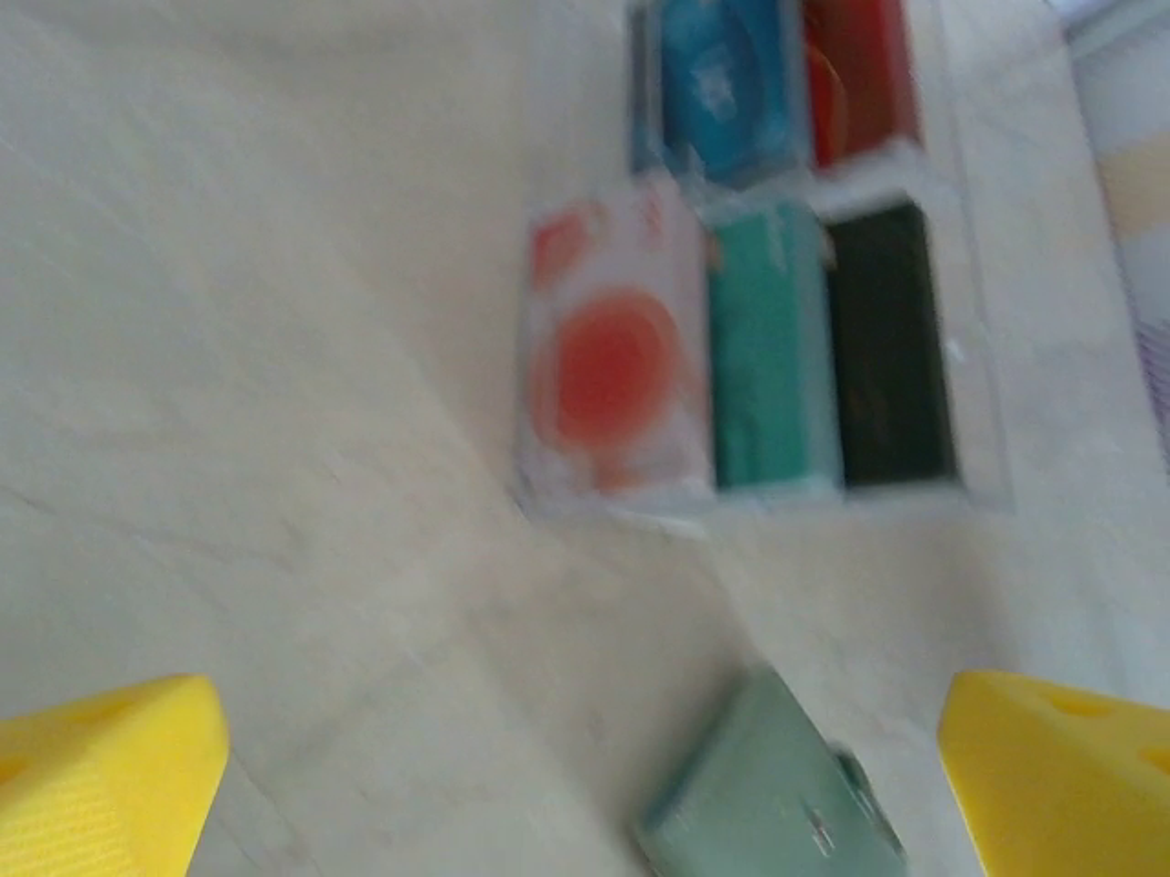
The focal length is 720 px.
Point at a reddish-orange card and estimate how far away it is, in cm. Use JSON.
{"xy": [613, 366], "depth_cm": 20.8}
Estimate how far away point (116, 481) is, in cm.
16.1
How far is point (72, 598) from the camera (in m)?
0.15
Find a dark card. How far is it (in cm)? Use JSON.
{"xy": [891, 348], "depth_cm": 19.7}
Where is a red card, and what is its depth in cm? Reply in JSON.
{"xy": [860, 73], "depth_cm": 21.6}
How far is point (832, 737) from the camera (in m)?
0.28
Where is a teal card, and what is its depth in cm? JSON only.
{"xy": [774, 357], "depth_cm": 19.7}
